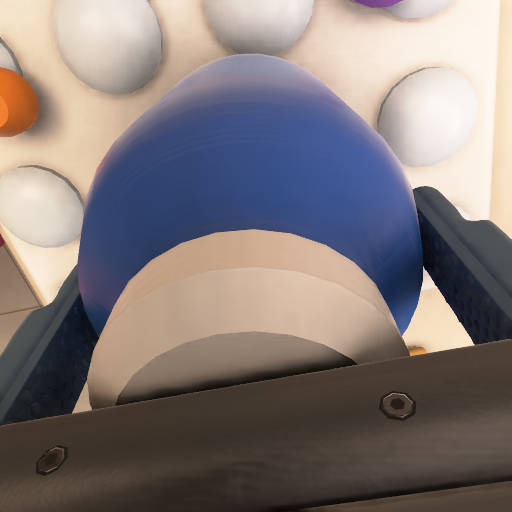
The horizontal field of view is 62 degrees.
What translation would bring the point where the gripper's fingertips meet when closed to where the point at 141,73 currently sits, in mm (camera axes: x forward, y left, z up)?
(56, 56, 87)

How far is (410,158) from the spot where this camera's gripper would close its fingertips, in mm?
124

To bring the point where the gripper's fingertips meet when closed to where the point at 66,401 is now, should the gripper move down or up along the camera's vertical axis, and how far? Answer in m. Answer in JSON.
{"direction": "down", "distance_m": 0.042}

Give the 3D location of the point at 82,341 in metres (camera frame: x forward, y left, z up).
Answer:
(0.129, 0.053, -0.026)

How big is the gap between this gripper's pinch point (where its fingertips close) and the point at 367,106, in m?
0.121

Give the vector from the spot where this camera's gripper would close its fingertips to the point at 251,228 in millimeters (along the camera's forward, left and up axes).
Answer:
(-66, 0, 3)

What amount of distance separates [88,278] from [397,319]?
0.085 m

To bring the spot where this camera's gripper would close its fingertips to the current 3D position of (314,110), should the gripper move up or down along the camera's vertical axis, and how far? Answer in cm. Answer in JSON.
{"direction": "up", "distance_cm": 3.3}

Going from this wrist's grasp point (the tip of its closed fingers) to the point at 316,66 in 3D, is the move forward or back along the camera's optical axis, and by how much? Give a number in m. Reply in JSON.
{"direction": "forward", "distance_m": 0.063}

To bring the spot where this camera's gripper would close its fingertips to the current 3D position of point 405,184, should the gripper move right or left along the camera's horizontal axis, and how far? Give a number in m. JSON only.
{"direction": "right", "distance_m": 0.042}

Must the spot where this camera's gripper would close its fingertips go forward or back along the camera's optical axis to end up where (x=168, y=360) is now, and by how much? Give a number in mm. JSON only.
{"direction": "back", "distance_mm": 83}

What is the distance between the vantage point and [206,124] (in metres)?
0.098

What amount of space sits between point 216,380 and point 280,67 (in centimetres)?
12.1

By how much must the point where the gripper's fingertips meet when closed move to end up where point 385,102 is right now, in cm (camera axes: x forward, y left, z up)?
(6.8, -6.8, 7.7)

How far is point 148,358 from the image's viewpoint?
70mm

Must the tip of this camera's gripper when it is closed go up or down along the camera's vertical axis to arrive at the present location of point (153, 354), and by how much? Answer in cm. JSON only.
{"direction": "down", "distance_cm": 1.9}

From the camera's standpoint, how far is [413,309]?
122mm

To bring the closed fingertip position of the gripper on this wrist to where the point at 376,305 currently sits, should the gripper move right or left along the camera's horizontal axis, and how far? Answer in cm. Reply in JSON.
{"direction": "right", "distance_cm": 2.3}

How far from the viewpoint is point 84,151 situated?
0.775 feet

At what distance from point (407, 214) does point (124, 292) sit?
2.78 inches
